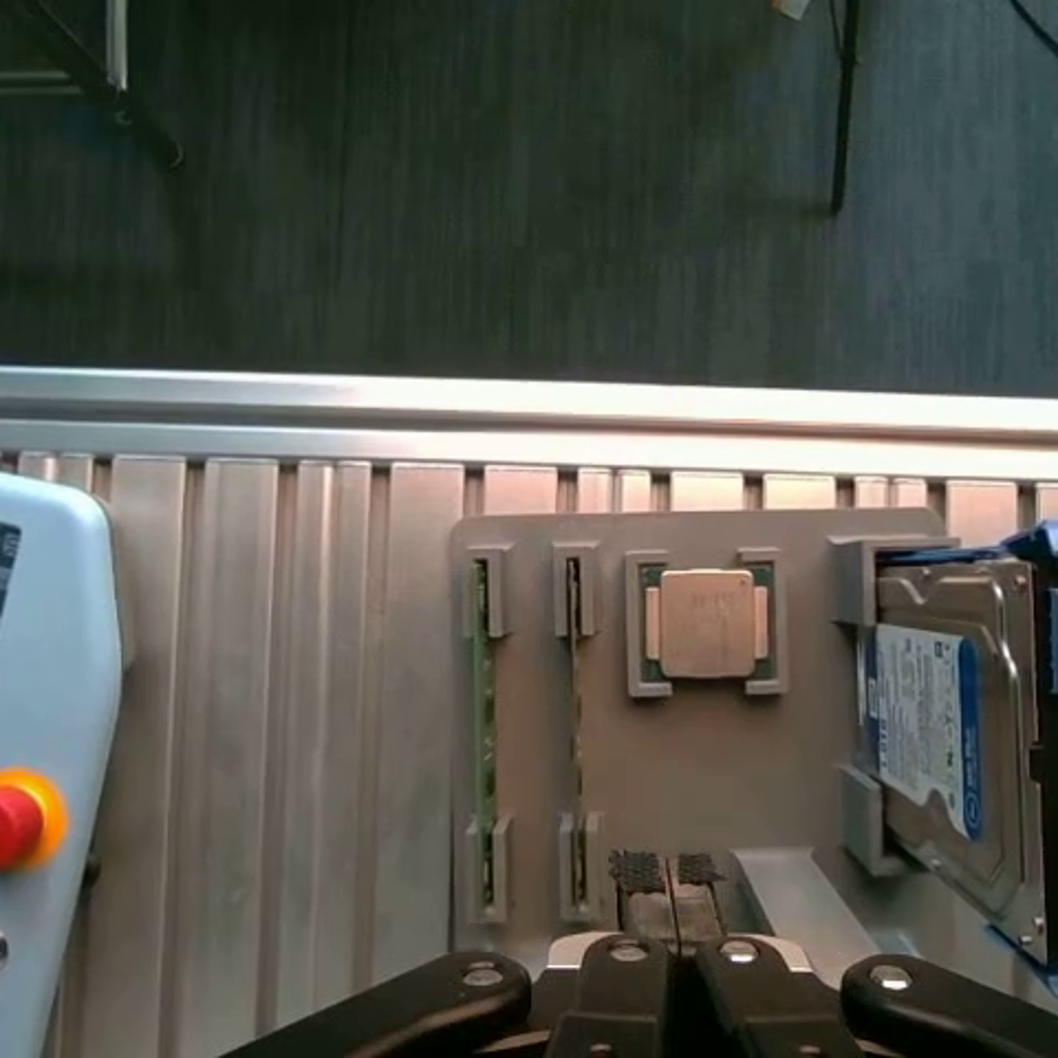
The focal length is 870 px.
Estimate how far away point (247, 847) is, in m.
0.36
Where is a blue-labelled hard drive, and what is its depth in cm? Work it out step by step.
Pixel: (953, 739)
Edge pixels: (993, 923), (999, 544)
Span in the image = √((999 - 993)² + (923 - 544)²) = 379 px
Actual span ≈ 10.5 cm
Distance = focal length · actual span / span in the image = 870 · 10.5 / 379 = 24.1 cm
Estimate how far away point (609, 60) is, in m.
1.26
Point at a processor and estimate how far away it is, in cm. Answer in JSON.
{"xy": [708, 622], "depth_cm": 34.9}
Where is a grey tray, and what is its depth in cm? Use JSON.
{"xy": [660, 759], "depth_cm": 35.9}
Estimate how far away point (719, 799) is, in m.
0.36
